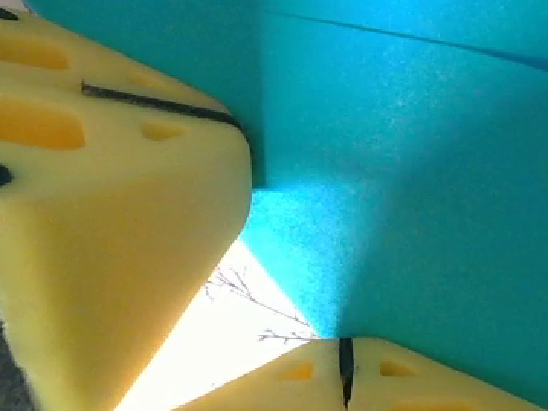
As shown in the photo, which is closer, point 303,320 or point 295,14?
point 295,14

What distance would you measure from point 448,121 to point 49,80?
0.153 feet

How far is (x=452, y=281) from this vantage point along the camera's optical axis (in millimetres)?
74

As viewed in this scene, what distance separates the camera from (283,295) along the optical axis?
0.100 meters

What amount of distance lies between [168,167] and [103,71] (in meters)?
0.022

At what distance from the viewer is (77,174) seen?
0.058m

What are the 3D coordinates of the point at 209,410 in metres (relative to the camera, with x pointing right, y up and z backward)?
(-0.007, -0.024, -0.073)

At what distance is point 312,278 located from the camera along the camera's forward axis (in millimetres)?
89

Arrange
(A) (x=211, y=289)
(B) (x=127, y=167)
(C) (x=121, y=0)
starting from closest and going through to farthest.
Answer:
(B) (x=127, y=167) < (C) (x=121, y=0) < (A) (x=211, y=289)

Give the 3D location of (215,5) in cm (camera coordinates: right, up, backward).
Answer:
(-0.7, 2.5, -7.5)

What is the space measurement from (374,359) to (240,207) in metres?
0.028

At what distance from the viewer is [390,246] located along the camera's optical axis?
0.251 feet

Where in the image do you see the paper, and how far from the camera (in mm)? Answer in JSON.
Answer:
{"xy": [489, 80], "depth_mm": 58}

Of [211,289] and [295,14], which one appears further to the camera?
[211,289]

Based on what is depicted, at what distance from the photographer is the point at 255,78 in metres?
0.077

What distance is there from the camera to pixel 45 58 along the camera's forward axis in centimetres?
8.2

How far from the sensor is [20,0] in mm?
101

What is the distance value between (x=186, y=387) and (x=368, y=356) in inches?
2.56
